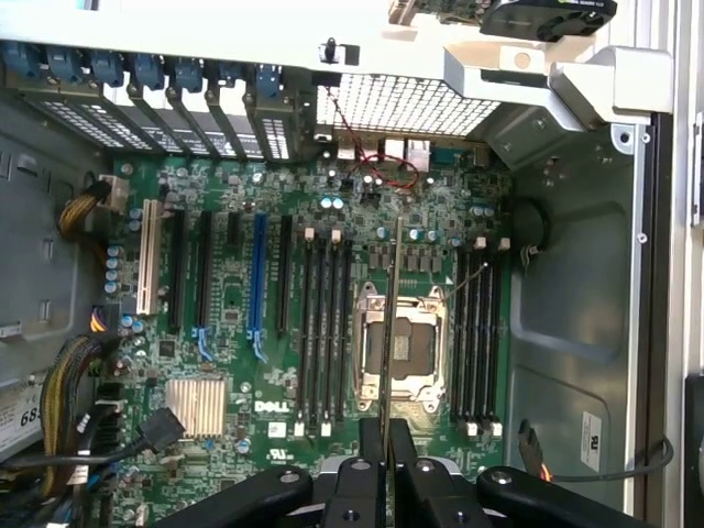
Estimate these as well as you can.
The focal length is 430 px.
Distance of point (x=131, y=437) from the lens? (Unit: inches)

13.0 inches.

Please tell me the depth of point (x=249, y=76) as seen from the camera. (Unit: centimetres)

23.0 centimetres.

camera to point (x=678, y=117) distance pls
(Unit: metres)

0.215 metres.

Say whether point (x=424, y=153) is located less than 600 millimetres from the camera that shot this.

Yes.

